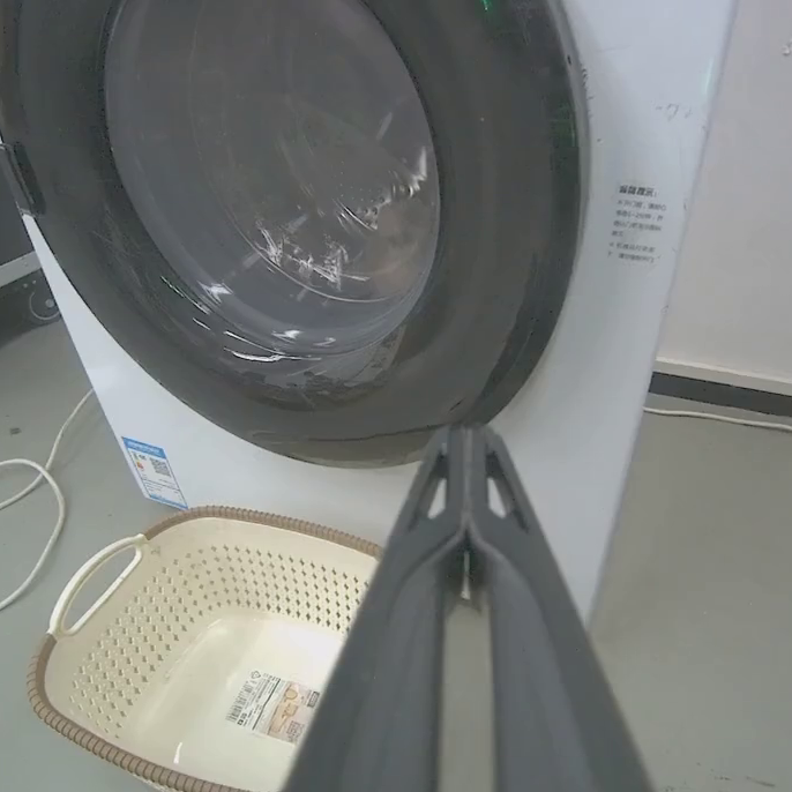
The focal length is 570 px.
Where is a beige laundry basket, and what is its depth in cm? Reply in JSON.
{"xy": [176, 682], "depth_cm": 59.7}
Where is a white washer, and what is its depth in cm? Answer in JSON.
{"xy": [356, 188], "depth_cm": 45.0}
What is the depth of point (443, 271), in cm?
38.4
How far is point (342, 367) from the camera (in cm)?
47.3
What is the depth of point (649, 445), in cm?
91.4
